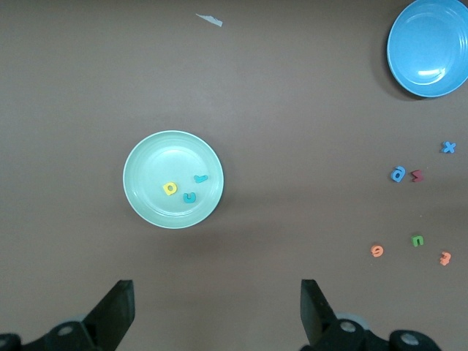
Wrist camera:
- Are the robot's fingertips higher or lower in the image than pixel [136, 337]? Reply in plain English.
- The robot's fingertips are higher in the image.
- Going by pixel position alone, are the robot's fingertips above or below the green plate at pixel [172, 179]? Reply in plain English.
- The robot's fingertips appear below the green plate at pixel [172, 179] in the photo.
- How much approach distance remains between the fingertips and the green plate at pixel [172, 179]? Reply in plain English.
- About 42.3 cm.
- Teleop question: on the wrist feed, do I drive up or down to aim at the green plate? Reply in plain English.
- Up from the camera's view.
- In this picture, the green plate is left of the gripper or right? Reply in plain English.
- I'd say left.
